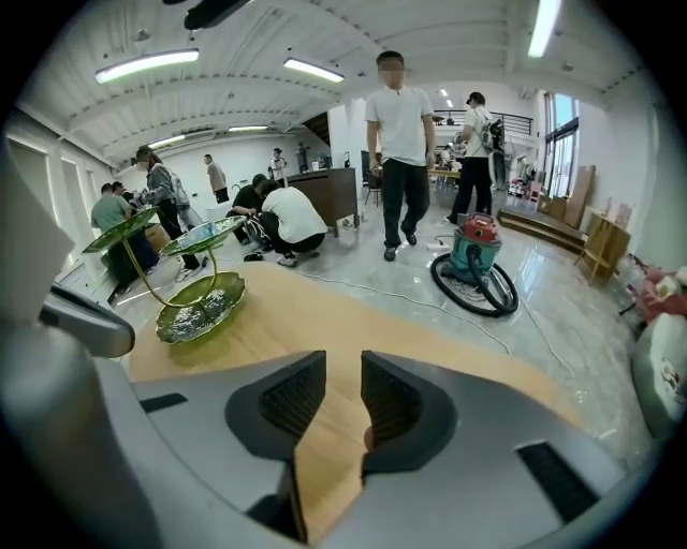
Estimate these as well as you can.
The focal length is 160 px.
what's the real distance the surface at (x=294, y=138) to the dark counter at (x=329, y=193)
In millimeters, please. Number only.
5403
What depth would a depth sensor at the camera report for the surface at (x=294, y=138) (millimeters)? Number only.
4806
Looking at this photo, what's the depth of the dark counter at (x=329, y=193) (millimeters)? Number only.
1603
What's the distance from my viewpoint to the surface at (x=278, y=316) (millimeters)? Number only.
308
Nearer to camera: the surface at (x=276, y=305), or the surface at (x=308, y=258)?
surface at (x=276, y=305)
Please verify whether the lens is less than 7300 millimetres from the surface at (x=359, y=148).
yes
